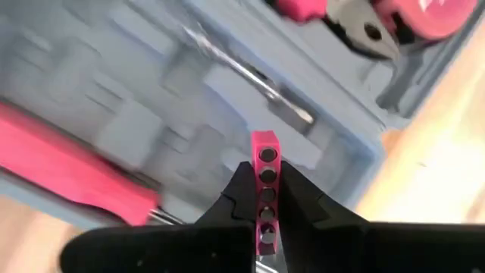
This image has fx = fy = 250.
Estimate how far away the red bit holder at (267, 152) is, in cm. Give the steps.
Real size ≈ 4.8 cm
Opposite edges: (266, 131), (266, 254)
Apparent size = 254 - 131 = 123 px
Distance from the camera = focal length * real size / apparent size = 250 * 4.8 / 123 = 9.8 cm
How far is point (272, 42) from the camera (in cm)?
13.9
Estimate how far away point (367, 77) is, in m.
0.155
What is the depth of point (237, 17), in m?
0.131
